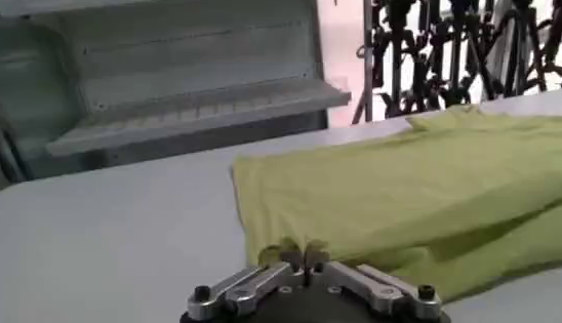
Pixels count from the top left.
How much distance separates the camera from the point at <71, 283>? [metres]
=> 0.291
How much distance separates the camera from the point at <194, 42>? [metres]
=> 1.259
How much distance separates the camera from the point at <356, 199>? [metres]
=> 0.366
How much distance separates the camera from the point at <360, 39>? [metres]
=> 1.393
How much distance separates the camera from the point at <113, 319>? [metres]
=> 0.249
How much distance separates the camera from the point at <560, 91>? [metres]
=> 0.649
